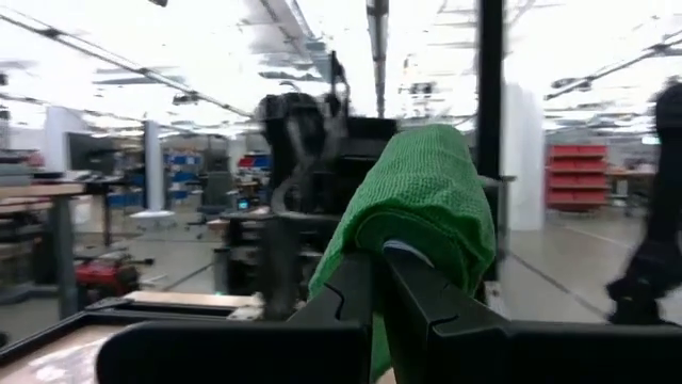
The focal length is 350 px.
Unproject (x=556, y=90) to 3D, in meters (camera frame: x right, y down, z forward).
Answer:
(3.176, -1.556, 5.087)

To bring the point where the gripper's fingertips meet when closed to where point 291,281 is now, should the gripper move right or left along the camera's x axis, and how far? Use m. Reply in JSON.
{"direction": "left", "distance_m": 0.043}

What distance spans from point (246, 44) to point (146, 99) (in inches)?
66.65

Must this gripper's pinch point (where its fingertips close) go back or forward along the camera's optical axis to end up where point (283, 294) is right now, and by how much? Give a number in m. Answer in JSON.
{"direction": "forward", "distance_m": 0.103}

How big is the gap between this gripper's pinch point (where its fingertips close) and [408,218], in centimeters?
2.0

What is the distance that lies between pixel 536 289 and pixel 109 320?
11.414ft

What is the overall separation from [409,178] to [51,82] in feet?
19.460

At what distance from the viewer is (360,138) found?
0.290 meters

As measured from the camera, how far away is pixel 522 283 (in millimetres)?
3388

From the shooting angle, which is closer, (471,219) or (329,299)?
(329,299)

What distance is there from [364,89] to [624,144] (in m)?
3.986

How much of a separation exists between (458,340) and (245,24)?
16.764 ft

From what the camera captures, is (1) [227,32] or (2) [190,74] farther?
(2) [190,74]

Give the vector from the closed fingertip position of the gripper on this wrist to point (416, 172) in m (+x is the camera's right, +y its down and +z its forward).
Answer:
(0.013, -0.026, 0.002)

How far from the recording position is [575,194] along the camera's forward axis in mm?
5388

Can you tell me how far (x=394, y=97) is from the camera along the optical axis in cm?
484.6

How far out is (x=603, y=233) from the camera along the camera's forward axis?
202.13 inches

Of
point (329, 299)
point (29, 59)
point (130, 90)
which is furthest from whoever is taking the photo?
point (130, 90)

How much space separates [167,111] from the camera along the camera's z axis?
510.1cm

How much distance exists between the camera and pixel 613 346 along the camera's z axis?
0.114ft

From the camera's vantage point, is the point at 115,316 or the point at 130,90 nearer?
the point at 115,316

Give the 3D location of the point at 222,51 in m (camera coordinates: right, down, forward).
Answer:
(-1.726, -2.040, 4.900)

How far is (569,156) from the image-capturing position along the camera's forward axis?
17.647 feet

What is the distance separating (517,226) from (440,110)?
6.933 feet

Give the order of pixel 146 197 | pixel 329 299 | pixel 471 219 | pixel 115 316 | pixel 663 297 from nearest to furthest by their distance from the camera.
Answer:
pixel 329 299 → pixel 471 219 → pixel 663 297 → pixel 115 316 → pixel 146 197

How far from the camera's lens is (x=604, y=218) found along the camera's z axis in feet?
18.063

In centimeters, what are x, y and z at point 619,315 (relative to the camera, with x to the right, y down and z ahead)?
(46.0, 20.0, 56.8)
